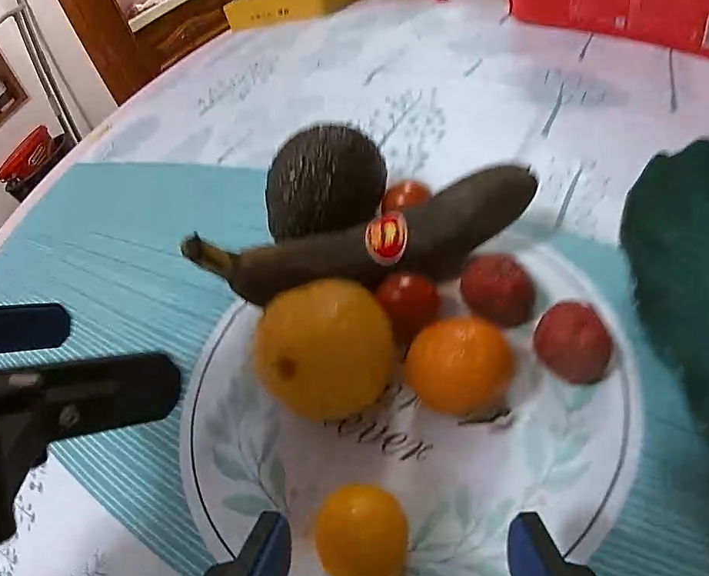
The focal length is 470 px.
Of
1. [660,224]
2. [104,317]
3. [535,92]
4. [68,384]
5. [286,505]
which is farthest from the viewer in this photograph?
[535,92]

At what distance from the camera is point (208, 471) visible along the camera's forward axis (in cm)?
18.6

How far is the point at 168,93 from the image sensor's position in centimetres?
52.3

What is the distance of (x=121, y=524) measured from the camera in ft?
0.586

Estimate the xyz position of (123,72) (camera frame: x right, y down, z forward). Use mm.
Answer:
(-662, -657, 1145)

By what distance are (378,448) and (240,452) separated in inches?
2.40

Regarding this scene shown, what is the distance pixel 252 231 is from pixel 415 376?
0.524 feet

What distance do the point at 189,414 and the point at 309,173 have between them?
0.125m

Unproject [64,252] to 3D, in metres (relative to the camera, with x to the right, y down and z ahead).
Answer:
(-0.247, -0.044, 0.348)

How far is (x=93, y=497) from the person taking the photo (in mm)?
192

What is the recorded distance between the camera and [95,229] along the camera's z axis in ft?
1.154

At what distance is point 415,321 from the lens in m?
0.189

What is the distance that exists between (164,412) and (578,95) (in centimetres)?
34.6

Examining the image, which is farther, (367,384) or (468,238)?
(468,238)

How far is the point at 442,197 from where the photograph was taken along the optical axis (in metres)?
0.203

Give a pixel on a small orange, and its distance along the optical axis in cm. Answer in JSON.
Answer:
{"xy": [363, 534], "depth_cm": 13.0}

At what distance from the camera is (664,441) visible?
0.144 m

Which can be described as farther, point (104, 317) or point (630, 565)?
point (104, 317)
